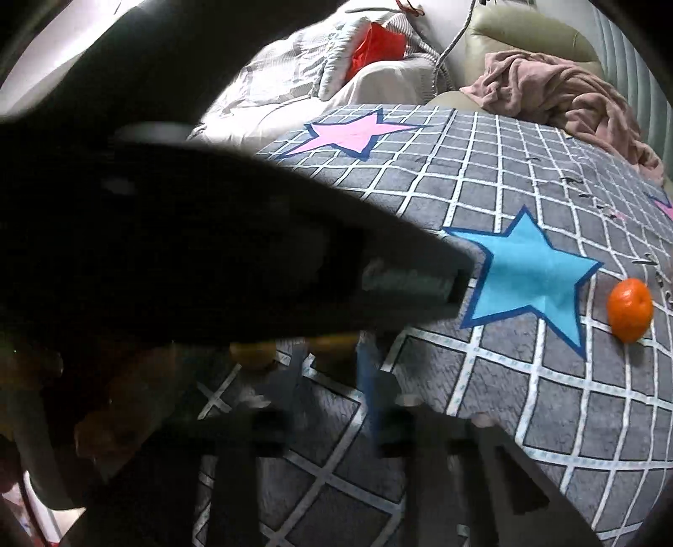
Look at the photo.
the spot at pixel 307,106 camera distance:
925 mm
the spot at pixel 488,351 or the spot at pixel 520,154 in front:
The spot at pixel 488,351
Euclidean the spot at pixel 377,121–the spot at pixel 450,380:
415 mm
the spot at pixel 531,146 vs the spot at pixel 450,380 depth delta:
122 mm
the spot at pixel 531,146 to the spot at pixel 237,91 dist:
2153 mm
